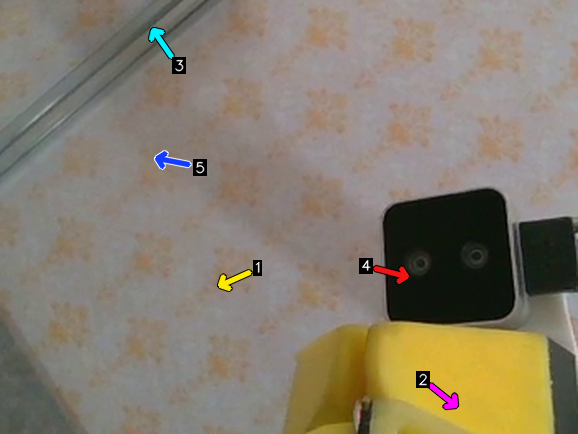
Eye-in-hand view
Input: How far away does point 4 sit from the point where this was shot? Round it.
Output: 0.20 metres.
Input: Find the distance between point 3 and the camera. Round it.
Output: 0.73 metres.
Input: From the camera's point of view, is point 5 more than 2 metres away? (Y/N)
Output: N.
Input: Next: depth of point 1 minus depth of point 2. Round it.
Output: 0.61 metres.
